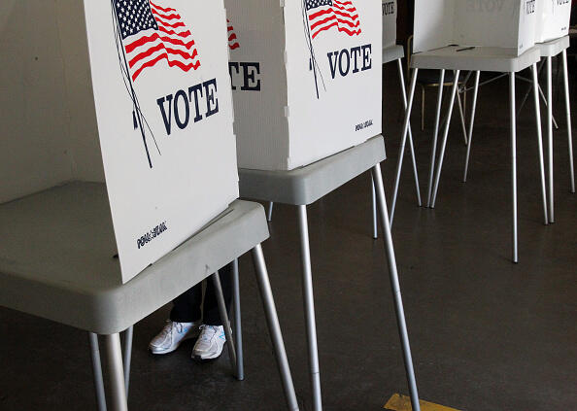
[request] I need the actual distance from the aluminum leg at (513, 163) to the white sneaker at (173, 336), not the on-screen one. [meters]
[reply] approx. 1.70 meters
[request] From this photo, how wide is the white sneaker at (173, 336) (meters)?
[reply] approx. 0.11 meters
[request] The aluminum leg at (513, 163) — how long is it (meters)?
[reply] approx. 0.82 meters
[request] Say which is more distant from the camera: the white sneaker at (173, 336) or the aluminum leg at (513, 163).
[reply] the aluminum leg
